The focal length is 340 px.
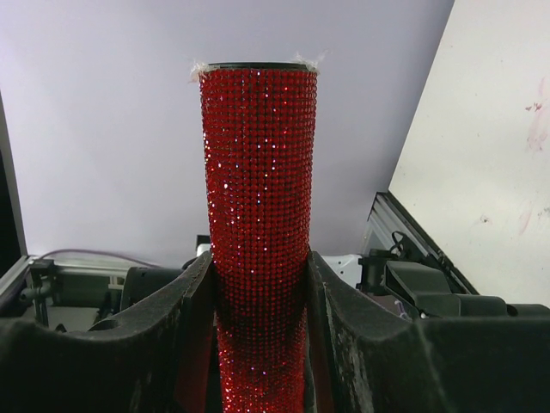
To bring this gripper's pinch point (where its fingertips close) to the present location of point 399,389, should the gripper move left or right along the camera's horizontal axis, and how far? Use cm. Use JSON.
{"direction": "right", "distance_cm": 2.1}

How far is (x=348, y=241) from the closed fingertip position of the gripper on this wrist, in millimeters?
877

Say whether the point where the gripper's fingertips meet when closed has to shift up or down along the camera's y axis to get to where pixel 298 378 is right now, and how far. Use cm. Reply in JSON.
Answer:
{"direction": "down", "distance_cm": 5.5}

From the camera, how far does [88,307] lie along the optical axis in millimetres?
946

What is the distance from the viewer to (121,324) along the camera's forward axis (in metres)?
0.067

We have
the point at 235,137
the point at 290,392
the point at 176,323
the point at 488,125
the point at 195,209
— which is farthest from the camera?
the point at 195,209

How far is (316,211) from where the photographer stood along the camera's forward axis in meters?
0.937

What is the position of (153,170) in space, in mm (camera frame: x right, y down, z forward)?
(-310, -94, 841)

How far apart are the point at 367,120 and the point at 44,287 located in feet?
3.005

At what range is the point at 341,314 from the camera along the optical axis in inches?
2.92

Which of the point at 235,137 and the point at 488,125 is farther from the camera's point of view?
the point at 488,125

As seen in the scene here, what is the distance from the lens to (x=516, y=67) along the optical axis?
0.510m

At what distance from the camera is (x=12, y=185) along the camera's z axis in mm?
831

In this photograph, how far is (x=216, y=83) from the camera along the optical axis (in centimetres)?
9.9

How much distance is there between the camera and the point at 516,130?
49.7cm

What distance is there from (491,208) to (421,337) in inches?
23.47

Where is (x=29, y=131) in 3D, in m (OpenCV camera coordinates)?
(-0.577, -0.179, 0.776)

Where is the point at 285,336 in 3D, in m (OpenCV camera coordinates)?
(0.003, 0.048, 0.127)

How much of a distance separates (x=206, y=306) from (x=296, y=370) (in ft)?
0.206

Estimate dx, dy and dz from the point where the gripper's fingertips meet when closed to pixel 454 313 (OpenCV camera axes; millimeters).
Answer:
(106, 40, 39)

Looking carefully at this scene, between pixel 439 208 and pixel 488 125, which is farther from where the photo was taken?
pixel 439 208

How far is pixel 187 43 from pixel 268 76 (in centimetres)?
72.0

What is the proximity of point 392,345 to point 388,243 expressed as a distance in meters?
0.850

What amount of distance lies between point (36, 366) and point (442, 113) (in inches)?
30.22

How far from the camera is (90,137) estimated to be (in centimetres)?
79.1

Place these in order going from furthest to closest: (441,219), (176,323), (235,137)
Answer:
(441,219) > (235,137) > (176,323)

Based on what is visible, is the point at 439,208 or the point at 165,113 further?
the point at 165,113
